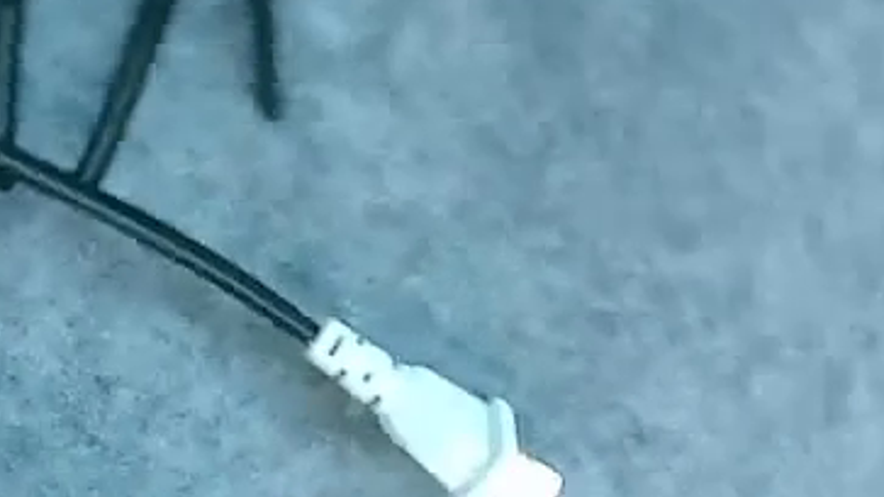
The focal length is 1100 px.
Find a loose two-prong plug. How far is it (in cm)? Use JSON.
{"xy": [439, 439], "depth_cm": 18.8}
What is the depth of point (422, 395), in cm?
18.8
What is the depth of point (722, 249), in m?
0.190
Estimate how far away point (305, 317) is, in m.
0.188
